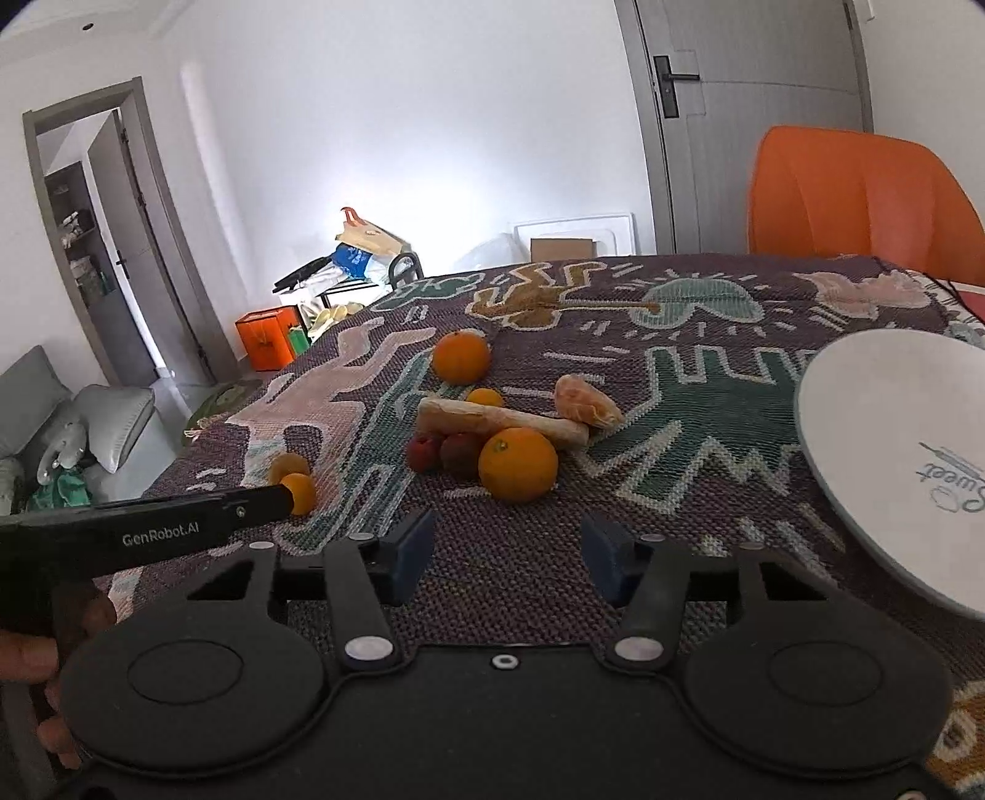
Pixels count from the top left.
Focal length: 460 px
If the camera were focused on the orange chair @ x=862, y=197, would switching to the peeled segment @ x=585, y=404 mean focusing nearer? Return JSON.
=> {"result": "yes"}
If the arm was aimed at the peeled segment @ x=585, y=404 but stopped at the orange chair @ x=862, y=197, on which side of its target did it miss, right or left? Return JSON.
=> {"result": "right"}
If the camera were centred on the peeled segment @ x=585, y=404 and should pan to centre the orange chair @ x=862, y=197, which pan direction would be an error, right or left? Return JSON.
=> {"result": "left"}
